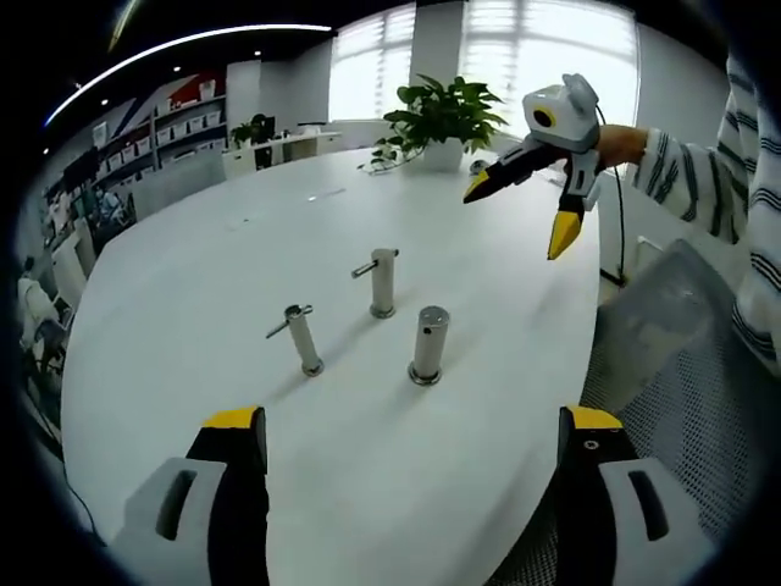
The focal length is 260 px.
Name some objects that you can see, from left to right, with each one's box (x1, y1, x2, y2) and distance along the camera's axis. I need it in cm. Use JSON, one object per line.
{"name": "white desk", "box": [62, 150, 599, 586], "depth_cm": 22.0}
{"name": "green potted plant", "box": [231, 123, 256, 149], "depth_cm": 211.7}
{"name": "metal cylindrical pin", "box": [284, 305, 323, 376], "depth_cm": 18.8}
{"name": "metal cylindrical pin", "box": [351, 249, 399, 319], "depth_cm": 21.6}
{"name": "green potted plant", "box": [370, 74, 506, 171], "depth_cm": 66.7}
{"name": "metal cylindrical pin", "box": [408, 305, 450, 386], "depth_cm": 18.6}

